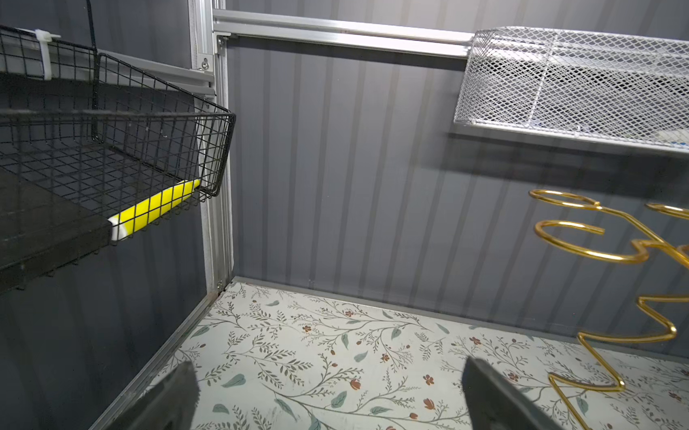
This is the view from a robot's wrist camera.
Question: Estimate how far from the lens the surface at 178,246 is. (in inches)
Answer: Roughly 18.7 inches.

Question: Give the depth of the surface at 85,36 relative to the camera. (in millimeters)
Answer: Roughly 278 millimeters from the viewpoint.

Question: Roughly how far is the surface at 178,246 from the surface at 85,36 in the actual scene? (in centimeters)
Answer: 30.5 centimeters

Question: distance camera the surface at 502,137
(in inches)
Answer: Somewhere near 19.1 inches.

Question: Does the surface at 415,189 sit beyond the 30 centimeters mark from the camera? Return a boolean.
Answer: true

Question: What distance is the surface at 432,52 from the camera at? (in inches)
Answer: It's roughly 17.2 inches from the lens.

